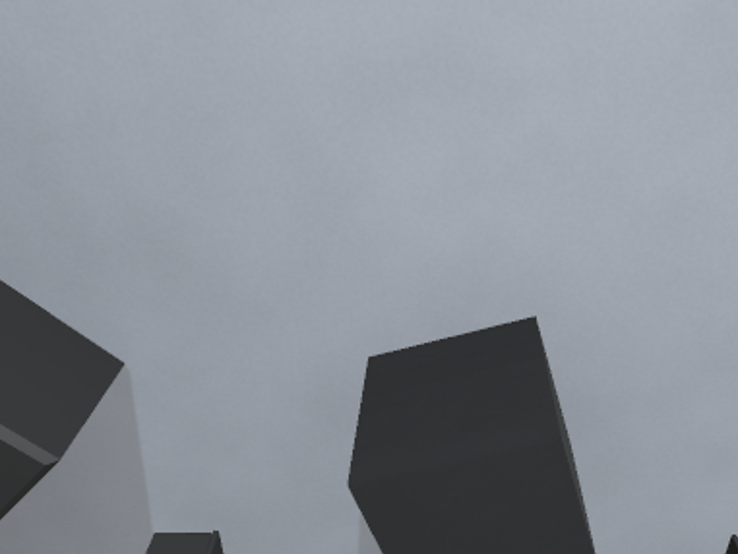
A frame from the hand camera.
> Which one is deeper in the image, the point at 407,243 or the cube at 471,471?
The point at 407,243
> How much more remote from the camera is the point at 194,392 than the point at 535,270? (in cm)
2.3 cm
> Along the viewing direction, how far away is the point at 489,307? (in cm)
13.4 cm
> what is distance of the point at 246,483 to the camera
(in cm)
16.4 cm
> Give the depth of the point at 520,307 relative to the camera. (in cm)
13.3 cm
